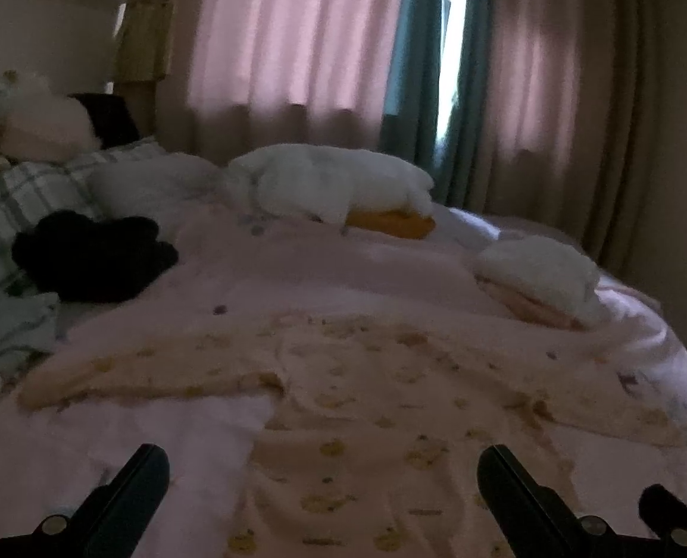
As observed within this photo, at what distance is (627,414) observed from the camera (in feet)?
1.478

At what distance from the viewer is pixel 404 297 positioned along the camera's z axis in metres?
0.735

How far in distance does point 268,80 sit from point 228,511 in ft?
5.404

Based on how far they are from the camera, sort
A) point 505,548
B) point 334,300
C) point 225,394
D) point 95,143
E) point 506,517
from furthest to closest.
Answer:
point 95,143 > point 334,300 > point 225,394 > point 505,548 > point 506,517

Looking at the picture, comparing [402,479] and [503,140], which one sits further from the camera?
[503,140]

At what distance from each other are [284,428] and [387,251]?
524mm

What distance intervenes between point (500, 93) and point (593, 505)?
5.089 ft

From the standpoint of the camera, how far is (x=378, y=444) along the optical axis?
35.6 centimetres

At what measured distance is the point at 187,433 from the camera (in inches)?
13.31

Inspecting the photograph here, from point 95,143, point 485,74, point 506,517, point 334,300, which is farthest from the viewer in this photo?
point 485,74

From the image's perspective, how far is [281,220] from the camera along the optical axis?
84.7 centimetres

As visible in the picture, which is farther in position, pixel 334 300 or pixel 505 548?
pixel 334 300

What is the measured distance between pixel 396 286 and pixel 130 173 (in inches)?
29.87

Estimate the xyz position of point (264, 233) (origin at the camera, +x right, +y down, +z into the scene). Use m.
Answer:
(-0.179, -0.107, 0.831)

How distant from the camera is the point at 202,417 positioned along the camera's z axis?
14.34 inches

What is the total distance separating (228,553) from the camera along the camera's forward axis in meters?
0.213

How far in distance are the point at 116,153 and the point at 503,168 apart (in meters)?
1.489

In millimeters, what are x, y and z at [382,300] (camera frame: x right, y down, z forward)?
(76, 40, 713)

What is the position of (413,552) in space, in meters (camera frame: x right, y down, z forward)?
(0.062, 0.222, 0.238)

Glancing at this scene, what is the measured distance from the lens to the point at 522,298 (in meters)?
0.708

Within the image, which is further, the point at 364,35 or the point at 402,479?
the point at 364,35

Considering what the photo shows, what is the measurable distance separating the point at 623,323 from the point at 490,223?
2.257 feet

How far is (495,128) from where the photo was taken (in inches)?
54.91
